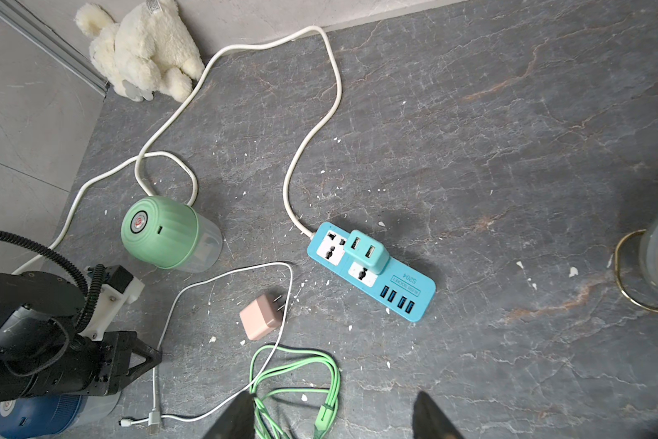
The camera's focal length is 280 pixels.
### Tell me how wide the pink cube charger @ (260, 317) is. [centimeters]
approx. 4.9 centimeters

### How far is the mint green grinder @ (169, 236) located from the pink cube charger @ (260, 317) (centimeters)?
approx. 14.8 centimeters

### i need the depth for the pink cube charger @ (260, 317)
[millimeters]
approx. 359 millimeters

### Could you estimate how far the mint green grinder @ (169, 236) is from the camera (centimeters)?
approx. 34.9 centimeters

